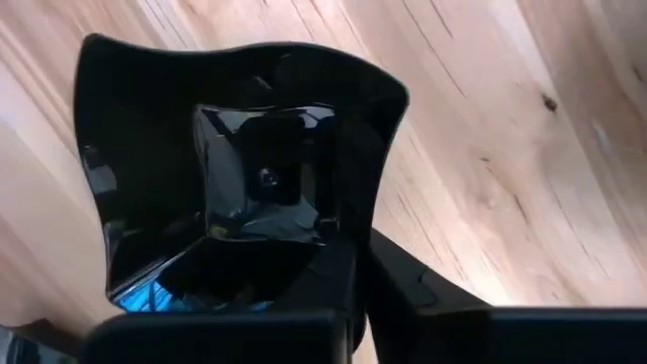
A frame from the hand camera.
Operator: Is it more than 3 inches from the camera to pixel (5, 302)? Return a boolean.
Robot: True
Operator: What is the Euclidean distance between pixel (22, 220) and pixel (538, 182)? Tell me briefly.
Robot: Straight-line distance, pixel (22, 220) to pixel (538, 182): 8.2 inches.
Operator: Is pixel (213, 132) less than 2 inches out from the lens? Return a boolean.
Robot: False
Operator: How much distance separates the camera from pixel (10, 251)? Use a full sentence.
Robot: The estimated depth of pixel (10, 251) from the camera is 5.8 inches.
Operator: how far away is pixel (5, 302) from pixel (489, 297)
Use a full sentence.
Robot: The estimated distance from pixel (5, 302) to pixel (489, 297) is 8.6 inches.
Operator: What distance is pixel (22, 220) from the camera at? Use a full sentence.
Robot: The distance from the camera to pixel (22, 220) is 5.5 inches.
Operator: I'd like the distance from the camera to pixel (433, 345). Use a full sentence.
Robot: In this image, the depth of pixel (433, 345) is roughly 1.9 inches.
